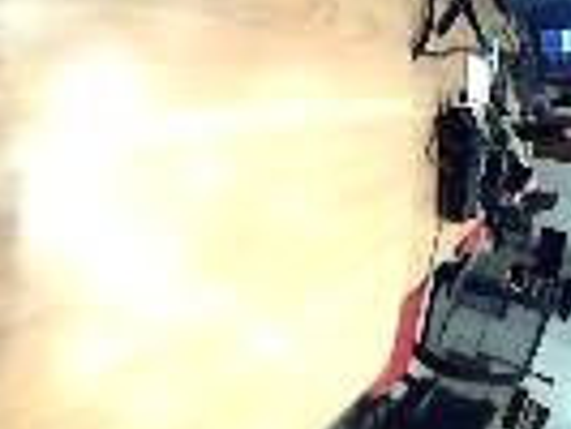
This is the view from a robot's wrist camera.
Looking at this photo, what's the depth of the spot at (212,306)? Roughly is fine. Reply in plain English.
Somewhere near 174 mm.
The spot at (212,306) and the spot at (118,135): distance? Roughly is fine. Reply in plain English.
About 105 mm, straight-line.
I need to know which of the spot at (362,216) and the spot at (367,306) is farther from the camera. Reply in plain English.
Probably the spot at (367,306).
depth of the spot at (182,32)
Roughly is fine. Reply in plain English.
About 134 mm.
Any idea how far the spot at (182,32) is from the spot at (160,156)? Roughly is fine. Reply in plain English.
Straight line: 61 mm.
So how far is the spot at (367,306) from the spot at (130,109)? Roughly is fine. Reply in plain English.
282 mm
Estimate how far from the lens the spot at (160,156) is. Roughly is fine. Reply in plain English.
137 mm, roughly.
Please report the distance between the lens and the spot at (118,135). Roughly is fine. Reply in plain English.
That's 121 mm.
